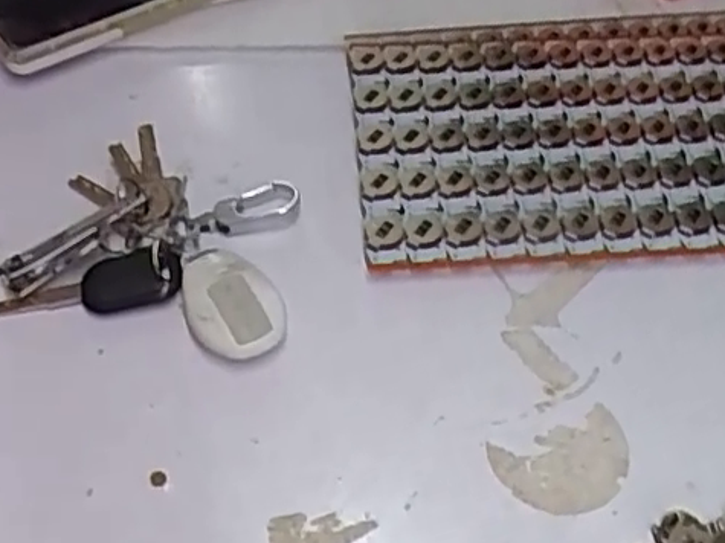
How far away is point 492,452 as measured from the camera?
0.332 metres

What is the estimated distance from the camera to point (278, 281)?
0.373 m

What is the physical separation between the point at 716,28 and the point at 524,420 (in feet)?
0.916

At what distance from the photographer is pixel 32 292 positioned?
37.8 centimetres

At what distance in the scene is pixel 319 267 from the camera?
0.379 meters

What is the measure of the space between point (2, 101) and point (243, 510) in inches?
11.14

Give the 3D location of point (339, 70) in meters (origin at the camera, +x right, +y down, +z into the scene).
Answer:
(-0.013, -0.117, 0.501)

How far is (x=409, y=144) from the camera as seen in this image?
0.419 m

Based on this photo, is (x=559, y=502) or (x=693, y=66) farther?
(x=693, y=66)

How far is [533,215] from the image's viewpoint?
392 millimetres

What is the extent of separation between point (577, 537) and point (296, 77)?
1.017 ft

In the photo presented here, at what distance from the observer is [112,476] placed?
327mm

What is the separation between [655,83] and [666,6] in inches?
3.75

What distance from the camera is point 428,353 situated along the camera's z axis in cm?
35.9

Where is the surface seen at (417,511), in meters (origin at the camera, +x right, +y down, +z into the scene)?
(0.020, 0.088, 0.319)

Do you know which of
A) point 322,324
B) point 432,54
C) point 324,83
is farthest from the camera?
point 324,83

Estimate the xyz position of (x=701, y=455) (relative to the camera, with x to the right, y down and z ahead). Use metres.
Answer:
(0.131, 0.071, 0.328)

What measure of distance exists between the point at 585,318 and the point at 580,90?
0.446 ft

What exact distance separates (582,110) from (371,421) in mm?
200

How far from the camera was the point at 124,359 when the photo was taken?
0.362 m

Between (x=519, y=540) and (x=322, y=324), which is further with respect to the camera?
(x=322, y=324)

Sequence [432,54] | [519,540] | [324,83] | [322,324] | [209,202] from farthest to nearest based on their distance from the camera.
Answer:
1. [324,83]
2. [432,54]
3. [209,202]
4. [322,324]
5. [519,540]
